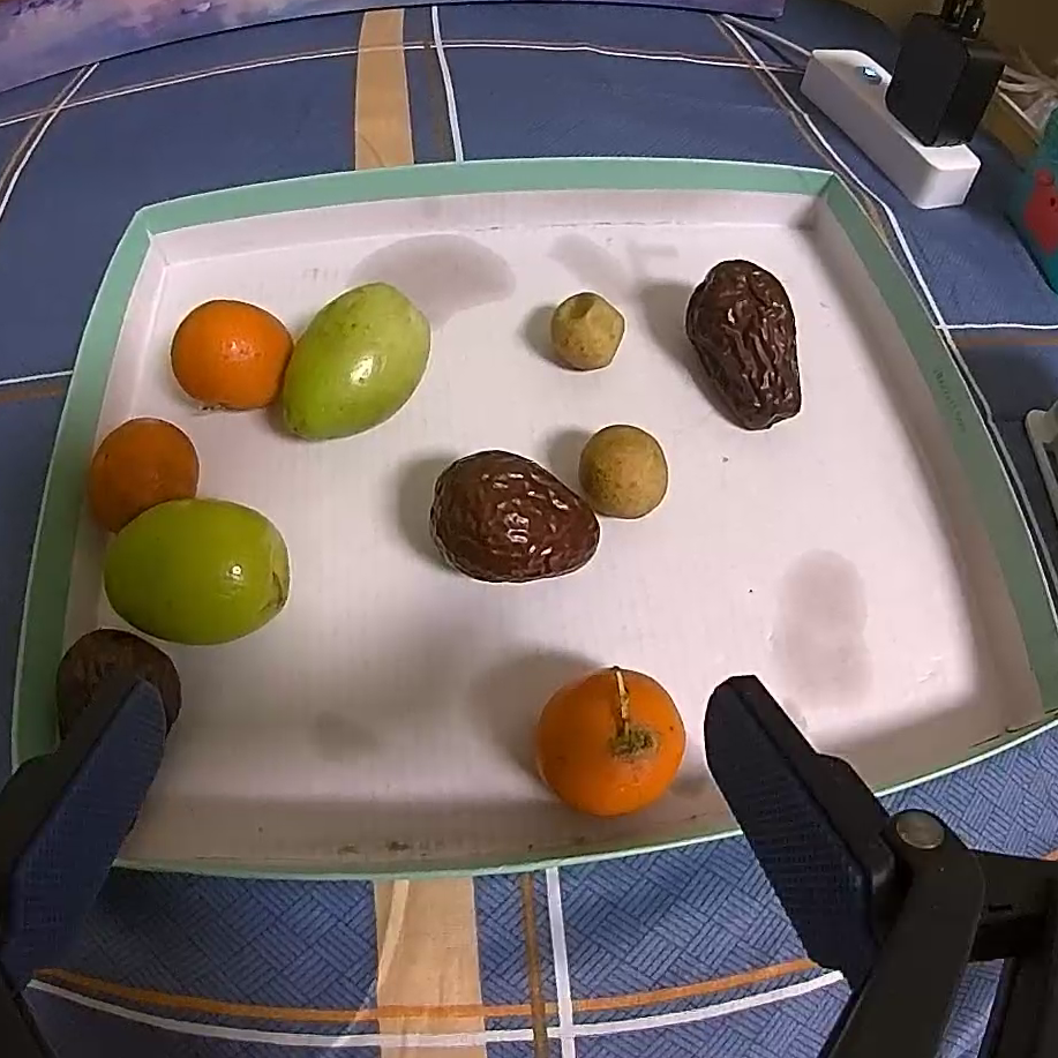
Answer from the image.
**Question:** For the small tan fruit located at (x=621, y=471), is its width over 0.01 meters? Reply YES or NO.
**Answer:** YES

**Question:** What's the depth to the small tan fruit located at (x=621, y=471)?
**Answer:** 18.6 centimeters

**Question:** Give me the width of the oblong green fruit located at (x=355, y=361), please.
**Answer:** 3.7 centimeters

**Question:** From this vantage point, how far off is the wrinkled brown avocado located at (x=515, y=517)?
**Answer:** 17.4 centimeters

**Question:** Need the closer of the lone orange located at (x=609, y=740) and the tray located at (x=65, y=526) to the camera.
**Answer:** the lone orange

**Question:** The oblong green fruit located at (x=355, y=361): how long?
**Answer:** 5.2 centimeters

